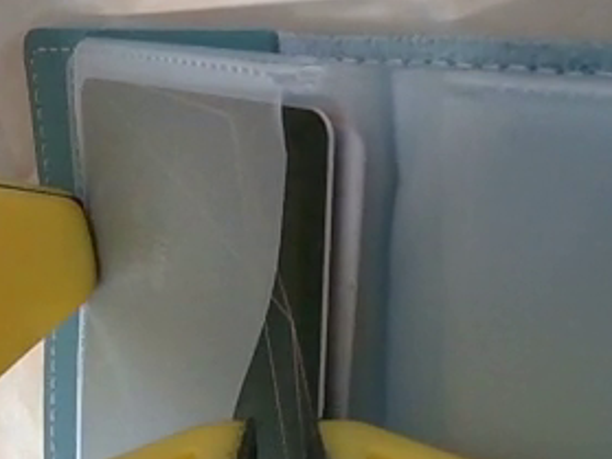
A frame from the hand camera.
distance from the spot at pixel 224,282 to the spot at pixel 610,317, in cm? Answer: Approx. 5.1 cm
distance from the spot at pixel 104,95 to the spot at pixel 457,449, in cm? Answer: Approx. 7.1 cm
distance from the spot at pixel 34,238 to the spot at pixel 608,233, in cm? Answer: Approx. 8.2 cm
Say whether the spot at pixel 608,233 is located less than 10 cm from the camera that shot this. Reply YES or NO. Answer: YES
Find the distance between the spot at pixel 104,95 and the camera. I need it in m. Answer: Approx. 0.126 m
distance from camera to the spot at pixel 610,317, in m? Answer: Approx. 0.075 m
